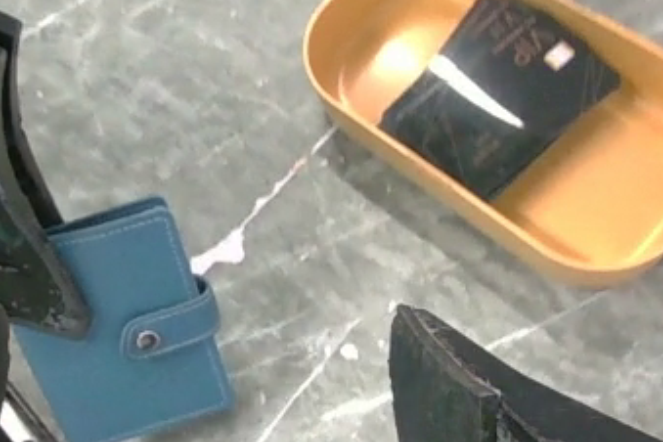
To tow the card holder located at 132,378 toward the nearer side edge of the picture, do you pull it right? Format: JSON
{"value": "no"}

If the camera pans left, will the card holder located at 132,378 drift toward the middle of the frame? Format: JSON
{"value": "yes"}

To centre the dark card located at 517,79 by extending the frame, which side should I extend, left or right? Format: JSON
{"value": "right"}

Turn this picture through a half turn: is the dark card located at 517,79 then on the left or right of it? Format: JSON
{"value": "left"}

